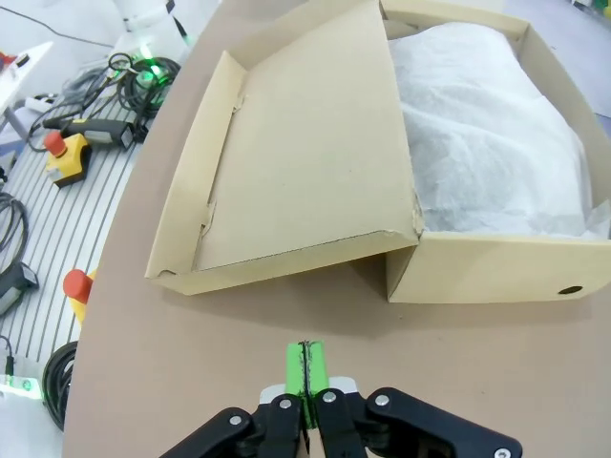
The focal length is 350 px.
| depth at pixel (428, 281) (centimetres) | 23.5 |
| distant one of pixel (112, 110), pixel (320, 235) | pixel (112, 110) |
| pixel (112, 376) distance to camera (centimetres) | 26.7 |
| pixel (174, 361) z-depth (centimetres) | 27.4 |
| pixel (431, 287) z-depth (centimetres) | 24.5 |
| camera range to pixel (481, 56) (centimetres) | 27.3 |
